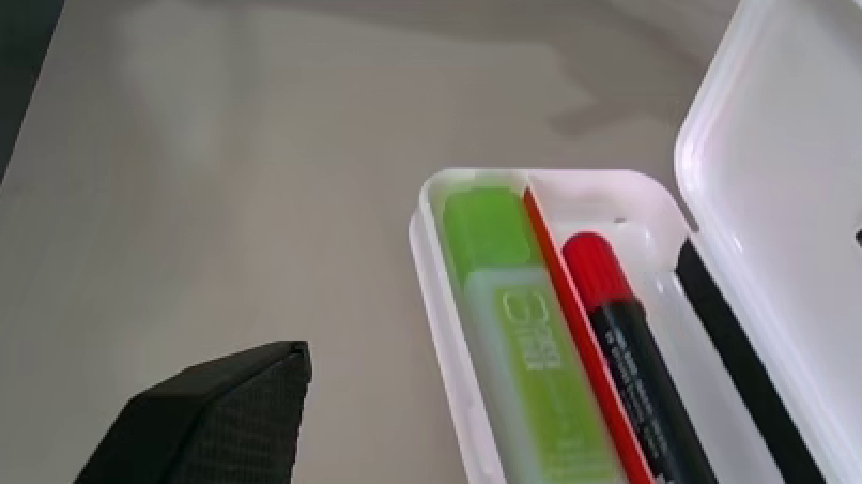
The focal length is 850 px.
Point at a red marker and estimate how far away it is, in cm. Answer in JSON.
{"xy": [662, 437], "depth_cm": 21.8}
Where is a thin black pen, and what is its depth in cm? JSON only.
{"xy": [788, 446], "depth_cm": 23.7}
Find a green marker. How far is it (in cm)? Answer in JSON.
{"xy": [533, 358], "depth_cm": 22.6}
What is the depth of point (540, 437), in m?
0.21
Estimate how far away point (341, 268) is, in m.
0.26
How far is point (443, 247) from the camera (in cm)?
25.6
